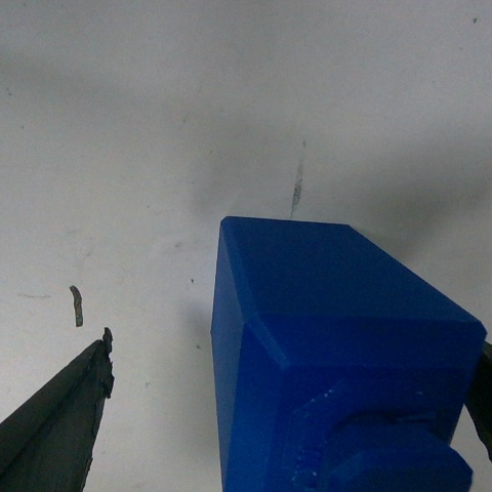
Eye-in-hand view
Operator: I need to line up with the knob at (393,462). How far sideways? (Unit: cm)
Robot: 1.8 cm right.
